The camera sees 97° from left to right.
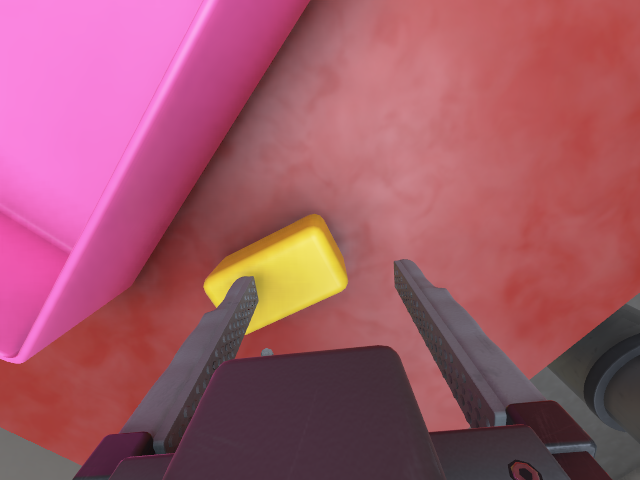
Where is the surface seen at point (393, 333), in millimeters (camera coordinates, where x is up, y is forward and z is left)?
(-83, 252, -65)

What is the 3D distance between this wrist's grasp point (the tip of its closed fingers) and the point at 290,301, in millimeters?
33

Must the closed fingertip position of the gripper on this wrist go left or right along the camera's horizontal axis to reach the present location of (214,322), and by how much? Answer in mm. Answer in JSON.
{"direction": "left", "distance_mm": 47}

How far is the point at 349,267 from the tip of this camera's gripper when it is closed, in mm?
69

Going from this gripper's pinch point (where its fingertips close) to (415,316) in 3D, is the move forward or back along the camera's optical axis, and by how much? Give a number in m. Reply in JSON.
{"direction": "back", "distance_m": 0.038}

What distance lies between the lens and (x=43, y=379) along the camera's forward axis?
0.880 ft

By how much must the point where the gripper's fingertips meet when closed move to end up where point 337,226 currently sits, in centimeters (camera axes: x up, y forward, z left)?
(3.5, 5.5, -1.1)

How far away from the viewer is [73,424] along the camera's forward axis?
11.23 inches

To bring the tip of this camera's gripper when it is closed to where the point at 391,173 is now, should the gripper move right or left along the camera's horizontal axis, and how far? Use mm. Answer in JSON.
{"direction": "right", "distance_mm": 50}

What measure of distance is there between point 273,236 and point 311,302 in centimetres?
5.4

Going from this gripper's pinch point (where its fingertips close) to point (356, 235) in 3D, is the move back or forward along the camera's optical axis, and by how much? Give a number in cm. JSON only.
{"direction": "forward", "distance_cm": 5.8}

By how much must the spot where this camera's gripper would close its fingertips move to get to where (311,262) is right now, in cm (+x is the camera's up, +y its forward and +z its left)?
(1.0, 1.1, 0.8)

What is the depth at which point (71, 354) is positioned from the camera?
0.26 meters

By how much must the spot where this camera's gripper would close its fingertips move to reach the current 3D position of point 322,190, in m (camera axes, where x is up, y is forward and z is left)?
(0.062, 0.047, 0.001)

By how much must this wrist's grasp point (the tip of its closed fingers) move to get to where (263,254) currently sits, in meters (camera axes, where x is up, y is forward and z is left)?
(0.015, 0.012, 0.038)

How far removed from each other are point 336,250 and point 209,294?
0.09 metres

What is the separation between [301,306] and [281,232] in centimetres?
5.4

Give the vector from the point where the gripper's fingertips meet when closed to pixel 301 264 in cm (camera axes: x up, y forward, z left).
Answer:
(0.9, 1.1, 1.4)

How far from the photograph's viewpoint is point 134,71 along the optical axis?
7.09 inches

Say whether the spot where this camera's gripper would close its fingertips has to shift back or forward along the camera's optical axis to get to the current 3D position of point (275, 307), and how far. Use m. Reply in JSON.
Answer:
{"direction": "forward", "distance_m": 0.021}
